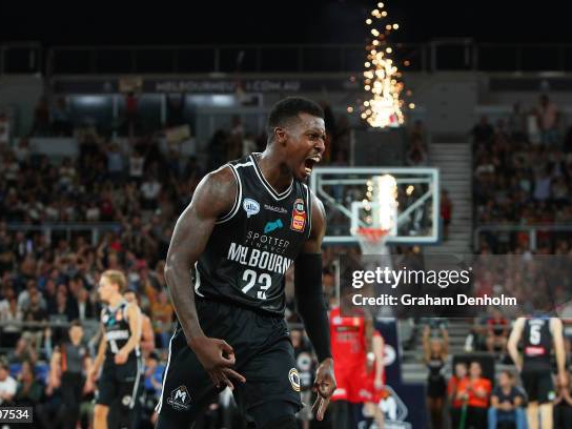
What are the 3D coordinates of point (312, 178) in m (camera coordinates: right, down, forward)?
(0.39, -0.53, 15.88)

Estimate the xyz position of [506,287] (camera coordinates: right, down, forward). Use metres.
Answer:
(1.90, 0.63, 9.43)

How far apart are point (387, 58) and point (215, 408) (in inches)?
496

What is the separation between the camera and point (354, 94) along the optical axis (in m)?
26.0

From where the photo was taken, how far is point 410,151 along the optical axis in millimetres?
23870

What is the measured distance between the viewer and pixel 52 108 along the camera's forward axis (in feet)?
92.0

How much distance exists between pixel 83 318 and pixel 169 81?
11250 mm

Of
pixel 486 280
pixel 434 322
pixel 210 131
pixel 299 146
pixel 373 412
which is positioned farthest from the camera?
pixel 210 131

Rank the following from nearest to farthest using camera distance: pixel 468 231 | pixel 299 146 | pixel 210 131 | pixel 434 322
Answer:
pixel 299 146
pixel 434 322
pixel 468 231
pixel 210 131

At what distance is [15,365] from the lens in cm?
1617

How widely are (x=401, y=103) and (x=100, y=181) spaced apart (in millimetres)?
7022

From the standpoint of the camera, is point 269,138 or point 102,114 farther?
point 102,114

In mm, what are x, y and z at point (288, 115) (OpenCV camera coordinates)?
(13, -488, 5371)

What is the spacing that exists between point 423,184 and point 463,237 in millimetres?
7118

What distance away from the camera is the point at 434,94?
26.6 meters

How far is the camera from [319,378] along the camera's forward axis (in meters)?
5.48

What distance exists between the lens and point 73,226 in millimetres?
21859

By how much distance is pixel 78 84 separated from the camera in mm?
28292

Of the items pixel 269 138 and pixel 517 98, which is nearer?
pixel 269 138

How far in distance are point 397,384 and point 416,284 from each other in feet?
17.3

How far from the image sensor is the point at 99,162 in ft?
83.1

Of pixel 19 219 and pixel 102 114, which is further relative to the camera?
pixel 102 114

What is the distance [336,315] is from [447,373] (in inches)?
177
